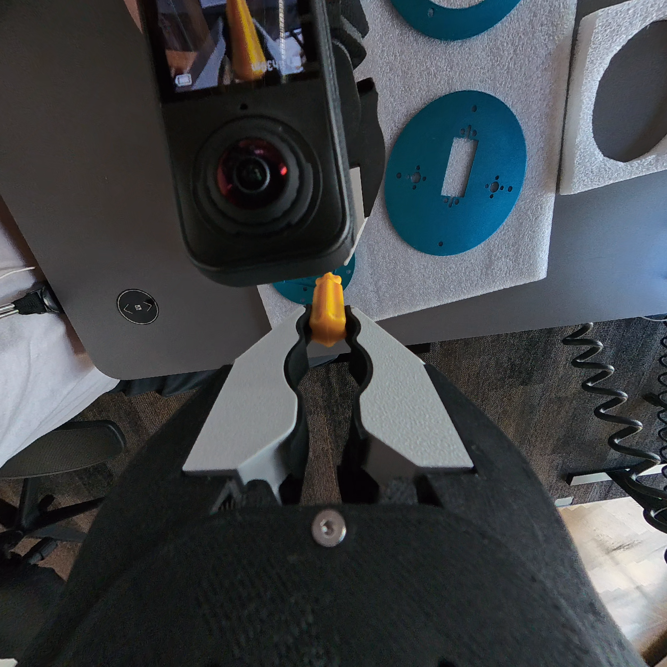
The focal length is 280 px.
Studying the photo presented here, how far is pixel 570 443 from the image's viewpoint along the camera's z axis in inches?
57.61

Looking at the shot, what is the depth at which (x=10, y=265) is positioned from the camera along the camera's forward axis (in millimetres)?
228

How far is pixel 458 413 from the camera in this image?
3.04 inches

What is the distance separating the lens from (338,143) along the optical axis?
0.059 m

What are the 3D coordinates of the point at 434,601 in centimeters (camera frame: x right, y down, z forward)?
(1.5, 4.0, 4.2)

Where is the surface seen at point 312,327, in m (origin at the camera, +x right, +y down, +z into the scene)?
(-0.009, -0.003, 0.122)

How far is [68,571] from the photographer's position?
155.4 centimetres

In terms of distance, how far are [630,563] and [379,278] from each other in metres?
3.421

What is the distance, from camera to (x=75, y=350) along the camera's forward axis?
0.917 feet

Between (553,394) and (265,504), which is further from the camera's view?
(553,394)

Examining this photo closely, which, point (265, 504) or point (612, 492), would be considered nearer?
point (265, 504)

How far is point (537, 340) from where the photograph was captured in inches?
45.74

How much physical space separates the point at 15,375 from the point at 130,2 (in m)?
0.265

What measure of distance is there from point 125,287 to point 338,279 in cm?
20.5

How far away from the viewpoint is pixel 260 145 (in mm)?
57

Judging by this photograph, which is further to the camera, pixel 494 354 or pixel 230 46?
pixel 494 354

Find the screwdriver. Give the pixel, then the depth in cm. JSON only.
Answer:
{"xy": [326, 314], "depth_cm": 12.0}

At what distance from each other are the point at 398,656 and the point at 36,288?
0.348 meters
